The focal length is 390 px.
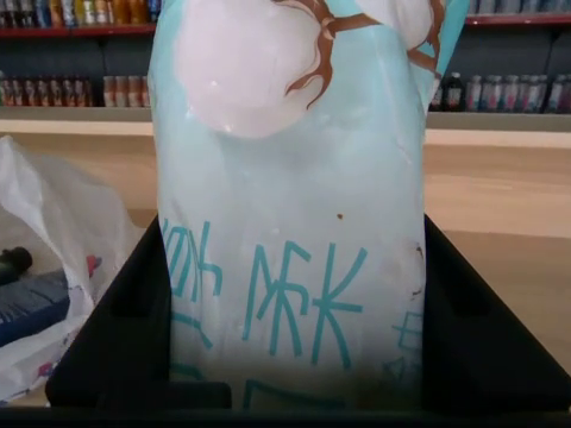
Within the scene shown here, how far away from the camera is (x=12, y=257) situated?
420 mm

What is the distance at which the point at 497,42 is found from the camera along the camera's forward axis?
5.824ft

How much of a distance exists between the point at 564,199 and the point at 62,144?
2.471 feet

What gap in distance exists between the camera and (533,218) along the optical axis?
57.5 cm

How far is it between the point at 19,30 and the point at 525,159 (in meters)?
2.132

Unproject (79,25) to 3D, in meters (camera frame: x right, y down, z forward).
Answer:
(-0.972, -0.890, 1.771)

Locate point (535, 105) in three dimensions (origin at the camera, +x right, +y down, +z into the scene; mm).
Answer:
(1054, -459, 1708)

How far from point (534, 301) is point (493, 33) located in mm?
1722

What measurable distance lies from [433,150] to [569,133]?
15.1 cm

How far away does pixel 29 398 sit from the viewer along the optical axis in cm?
25.6

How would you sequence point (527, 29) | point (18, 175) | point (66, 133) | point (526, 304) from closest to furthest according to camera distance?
1. point (18, 175)
2. point (526, 304)
3. point (66, 133)
4. point (527, 29)

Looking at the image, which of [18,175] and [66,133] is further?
[66,133]

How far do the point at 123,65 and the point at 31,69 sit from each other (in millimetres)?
517

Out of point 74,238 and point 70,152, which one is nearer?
point 74,238

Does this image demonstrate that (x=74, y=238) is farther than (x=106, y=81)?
No

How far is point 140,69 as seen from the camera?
2.027 m

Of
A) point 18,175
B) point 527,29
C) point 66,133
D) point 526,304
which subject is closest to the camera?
point 18,175

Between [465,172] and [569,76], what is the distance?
1567 mm

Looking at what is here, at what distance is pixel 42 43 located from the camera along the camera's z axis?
1.976 meters

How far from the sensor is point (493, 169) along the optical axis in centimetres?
55.2

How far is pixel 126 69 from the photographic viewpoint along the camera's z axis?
204.0 cm

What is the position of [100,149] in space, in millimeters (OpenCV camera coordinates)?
(-296, -104, 607)

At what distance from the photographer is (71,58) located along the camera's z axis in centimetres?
200.7
